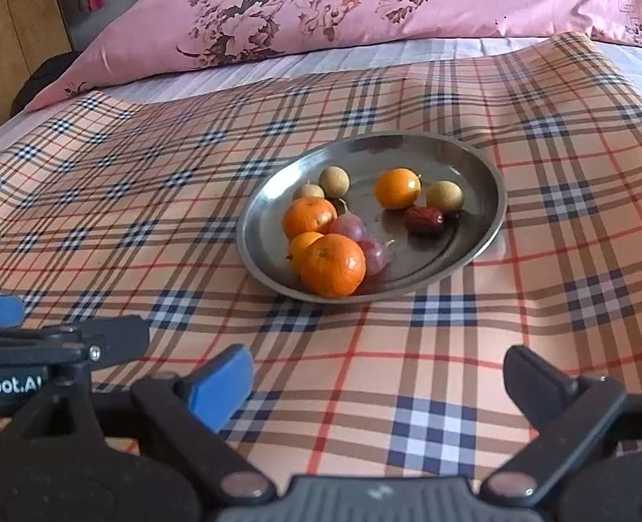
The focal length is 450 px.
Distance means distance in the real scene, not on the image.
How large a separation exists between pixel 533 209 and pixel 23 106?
2.283 metres

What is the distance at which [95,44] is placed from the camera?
94.9 cm

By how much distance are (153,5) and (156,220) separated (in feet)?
2.427

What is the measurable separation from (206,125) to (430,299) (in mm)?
457

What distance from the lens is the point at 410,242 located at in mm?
337

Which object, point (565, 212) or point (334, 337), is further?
point (565, 212)

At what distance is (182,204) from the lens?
0.455 meters

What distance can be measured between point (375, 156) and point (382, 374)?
247mm

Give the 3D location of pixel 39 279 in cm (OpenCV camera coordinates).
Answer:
(-30.9, 2.2, 42.8)

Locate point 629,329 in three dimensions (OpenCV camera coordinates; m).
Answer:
(0.172, 0.041, 0.213)

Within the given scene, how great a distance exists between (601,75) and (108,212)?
23.27 inches

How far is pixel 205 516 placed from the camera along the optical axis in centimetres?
5.2

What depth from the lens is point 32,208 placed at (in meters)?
0.570

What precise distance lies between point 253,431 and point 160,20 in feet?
3.220

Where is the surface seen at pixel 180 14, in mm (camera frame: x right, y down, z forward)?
(-329, -538, 874)

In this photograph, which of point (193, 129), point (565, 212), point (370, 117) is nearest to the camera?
point (565, 212)

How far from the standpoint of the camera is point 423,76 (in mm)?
555

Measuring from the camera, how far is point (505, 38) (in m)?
0.748

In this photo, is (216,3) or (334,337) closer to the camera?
(334,337)

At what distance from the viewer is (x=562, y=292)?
0.258 m

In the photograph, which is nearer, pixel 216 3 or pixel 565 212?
pixel 565 212

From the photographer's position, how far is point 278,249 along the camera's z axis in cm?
36.1

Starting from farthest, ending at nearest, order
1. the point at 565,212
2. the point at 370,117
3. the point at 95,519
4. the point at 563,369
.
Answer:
1. the point at 370,117
2. the point at 565,212
3. the point at 563,369
4. the point at 95,519
